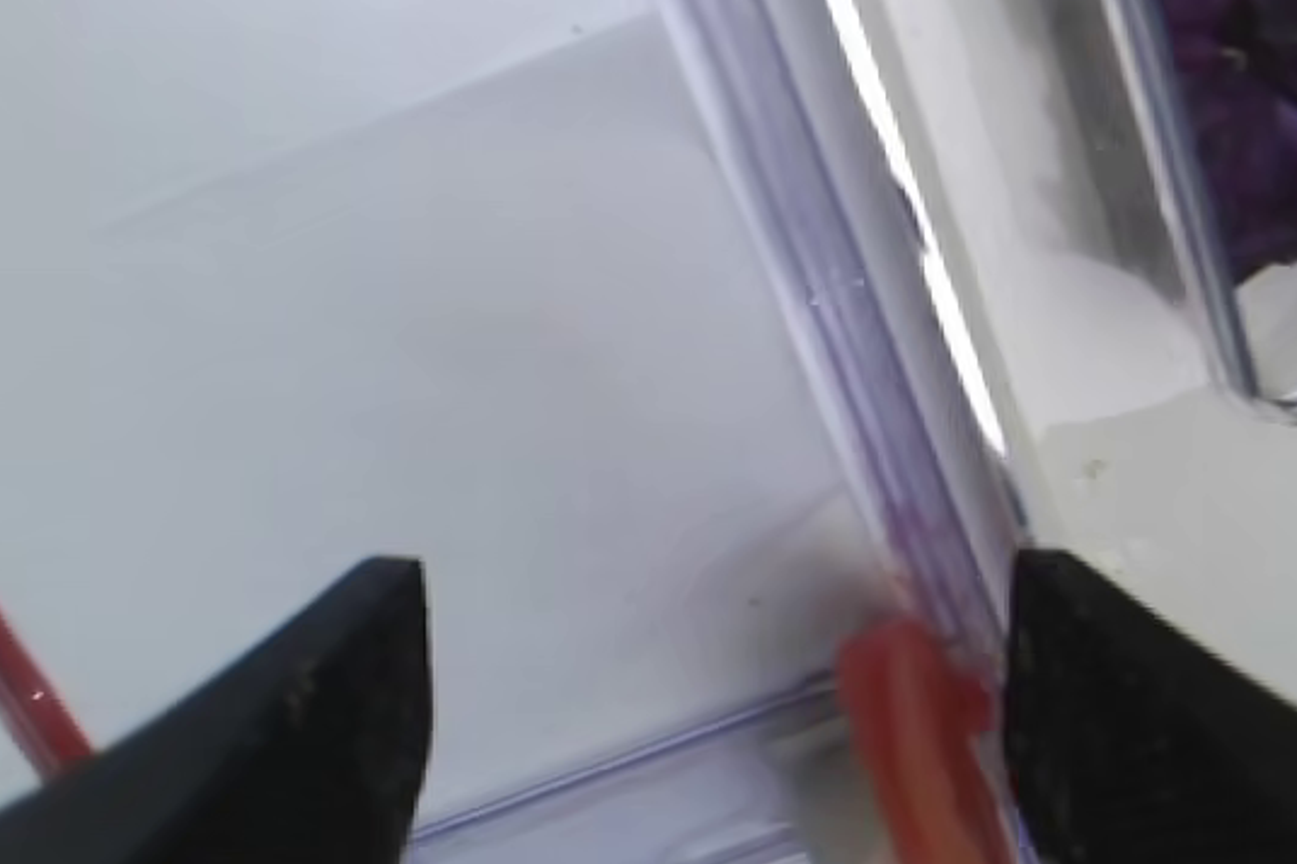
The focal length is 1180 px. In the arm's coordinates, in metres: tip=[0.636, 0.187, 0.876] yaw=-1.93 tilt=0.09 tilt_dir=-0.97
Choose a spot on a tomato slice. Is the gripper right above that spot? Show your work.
Tomato slice: pixel (915, 712)
Going straight down, the gripper lands at: (686, 364)
Error right in the picture ≈ 0.033 m
Error up in the picture ≈ -0.042 m
Picture right, in the arm's axes = (cos(yaw), sin(yaw)) = (cos(-1.93), sin(-1.93)) = (-0.352, -0.936)
Picture up, in the arm's axes = (-sin(yaw), cos(yaw)) = (0.936, -0.352)
Move = error right × picture right + error up × picture up = 0.033 × (-0.352, -0.936) + (-0.042) × (0.936, -0.352) = (-0.051, -0.016) m
New position = tip + move = (0.636, 0.187) + (-0.051, -0.016) = (0.585, 0.171) m
Distance to move = √((-0.051)² + (-0.016)²) = 0.053 m
Lined up (within 0.02 m)? 0.053 ≥ 0.02, so no
